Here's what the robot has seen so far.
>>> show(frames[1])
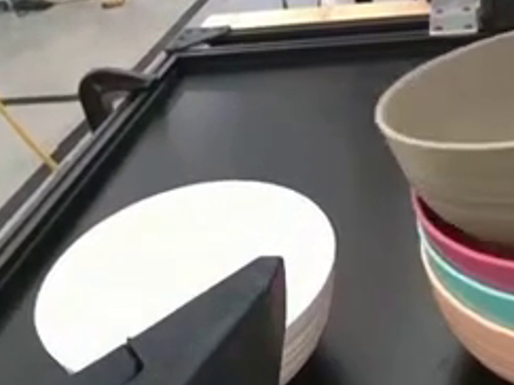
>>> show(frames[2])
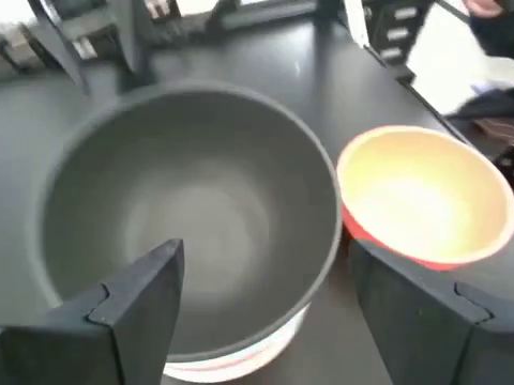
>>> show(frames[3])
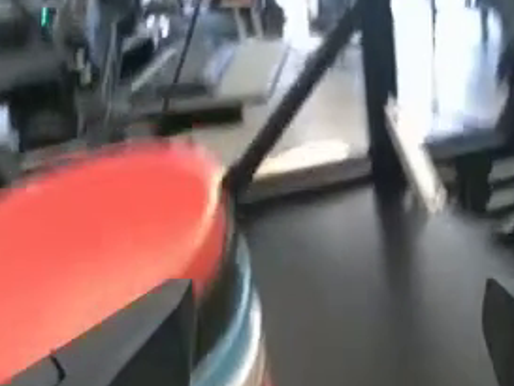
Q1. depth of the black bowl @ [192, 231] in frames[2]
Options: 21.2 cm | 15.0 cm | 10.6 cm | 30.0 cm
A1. 21.2 cm

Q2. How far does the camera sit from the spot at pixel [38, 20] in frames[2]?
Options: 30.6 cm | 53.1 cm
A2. 30.6 cm

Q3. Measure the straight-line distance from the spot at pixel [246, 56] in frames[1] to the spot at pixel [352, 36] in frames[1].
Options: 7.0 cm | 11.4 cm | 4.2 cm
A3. 11.4 cm

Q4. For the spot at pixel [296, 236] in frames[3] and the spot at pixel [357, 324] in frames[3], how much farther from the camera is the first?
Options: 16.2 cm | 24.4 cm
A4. 16.2 cm

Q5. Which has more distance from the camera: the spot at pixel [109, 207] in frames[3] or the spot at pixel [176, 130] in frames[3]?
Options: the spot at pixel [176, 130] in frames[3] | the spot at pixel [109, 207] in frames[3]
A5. the spot at pixel [176, 130] in frames[3]

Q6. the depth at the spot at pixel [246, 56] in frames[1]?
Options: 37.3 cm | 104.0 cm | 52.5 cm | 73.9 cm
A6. 73.9 cm

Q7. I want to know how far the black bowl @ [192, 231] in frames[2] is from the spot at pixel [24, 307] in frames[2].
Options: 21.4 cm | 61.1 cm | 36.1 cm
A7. 21.4 cm

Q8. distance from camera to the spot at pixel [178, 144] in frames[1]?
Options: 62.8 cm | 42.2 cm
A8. 62.8 cm

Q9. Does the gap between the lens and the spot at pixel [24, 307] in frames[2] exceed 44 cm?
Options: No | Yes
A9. No

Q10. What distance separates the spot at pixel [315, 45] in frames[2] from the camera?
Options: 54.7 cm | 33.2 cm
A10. 54.7 cm

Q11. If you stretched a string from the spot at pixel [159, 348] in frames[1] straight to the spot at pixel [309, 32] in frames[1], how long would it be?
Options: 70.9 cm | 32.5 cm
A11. 70.9 cm

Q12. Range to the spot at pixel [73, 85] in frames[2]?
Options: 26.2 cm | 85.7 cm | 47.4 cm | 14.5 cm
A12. 47.4 cm

